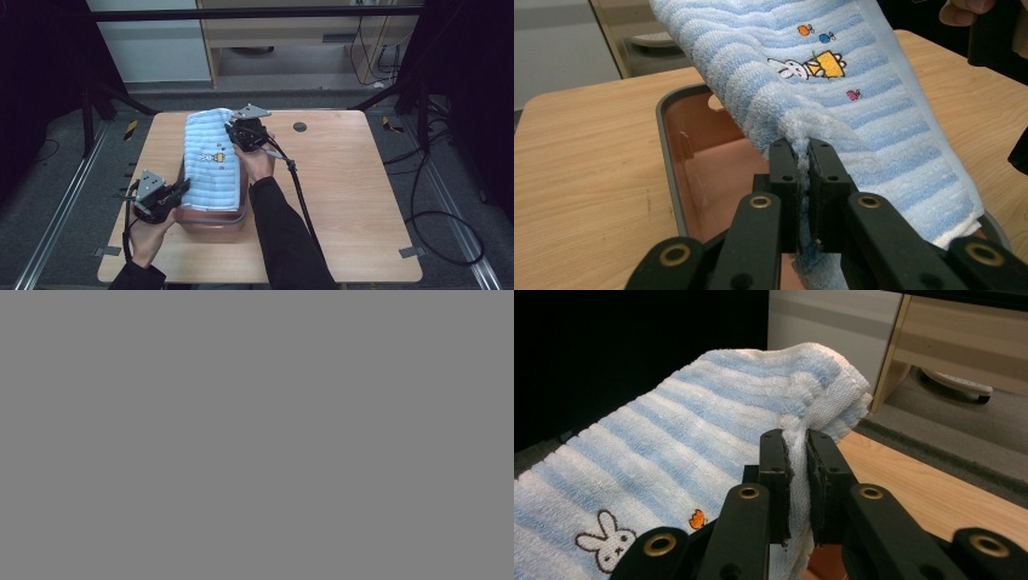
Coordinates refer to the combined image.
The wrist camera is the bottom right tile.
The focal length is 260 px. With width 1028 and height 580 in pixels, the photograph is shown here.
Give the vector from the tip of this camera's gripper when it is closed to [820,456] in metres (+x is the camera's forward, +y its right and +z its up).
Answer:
(-0.027, 0.007, 0.000)

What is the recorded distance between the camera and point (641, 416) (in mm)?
153

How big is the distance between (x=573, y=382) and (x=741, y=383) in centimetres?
109.1

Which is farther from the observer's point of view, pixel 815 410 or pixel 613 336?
pixel 613 336

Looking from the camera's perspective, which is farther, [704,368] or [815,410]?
[704,368]

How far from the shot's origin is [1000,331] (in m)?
0.95

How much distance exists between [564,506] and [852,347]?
4.480 ft

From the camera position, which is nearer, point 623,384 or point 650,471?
point 650,471

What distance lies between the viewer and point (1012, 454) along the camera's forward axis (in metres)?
1.18

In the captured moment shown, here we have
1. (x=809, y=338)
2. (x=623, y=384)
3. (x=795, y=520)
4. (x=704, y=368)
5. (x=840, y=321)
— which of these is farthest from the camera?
(x=809, y=338)

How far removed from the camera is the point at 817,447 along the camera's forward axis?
91 millimetres

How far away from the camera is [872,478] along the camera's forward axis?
1.177 feet

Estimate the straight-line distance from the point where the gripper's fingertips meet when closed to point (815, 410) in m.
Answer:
0.02

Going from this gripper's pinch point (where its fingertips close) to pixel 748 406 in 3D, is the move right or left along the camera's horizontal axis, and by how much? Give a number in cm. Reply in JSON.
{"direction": "left", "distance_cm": 2.1}

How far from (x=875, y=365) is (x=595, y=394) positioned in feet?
4.07

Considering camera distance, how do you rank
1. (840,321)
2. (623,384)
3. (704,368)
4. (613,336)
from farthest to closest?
(840,321)
(623,384)
(613,336)
(704,368)

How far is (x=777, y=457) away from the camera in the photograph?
8.6cm

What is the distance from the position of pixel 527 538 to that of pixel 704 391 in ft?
0.36

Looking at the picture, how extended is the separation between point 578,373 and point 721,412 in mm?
1084

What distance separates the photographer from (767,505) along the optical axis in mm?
65

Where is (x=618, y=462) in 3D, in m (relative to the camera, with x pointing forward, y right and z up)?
(0.123, -0.071, -0.013)

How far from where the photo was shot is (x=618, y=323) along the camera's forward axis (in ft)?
3.15

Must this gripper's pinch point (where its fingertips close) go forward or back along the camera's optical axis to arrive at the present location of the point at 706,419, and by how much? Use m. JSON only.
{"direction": "forward", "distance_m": 0.039}

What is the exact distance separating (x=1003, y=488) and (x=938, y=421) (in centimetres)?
43.4

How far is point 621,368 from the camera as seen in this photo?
1050mm

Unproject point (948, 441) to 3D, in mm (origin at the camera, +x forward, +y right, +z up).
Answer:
(1258, 856, -34)

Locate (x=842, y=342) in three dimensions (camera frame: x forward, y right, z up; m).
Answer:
(1.314, 0.357, 0.462)
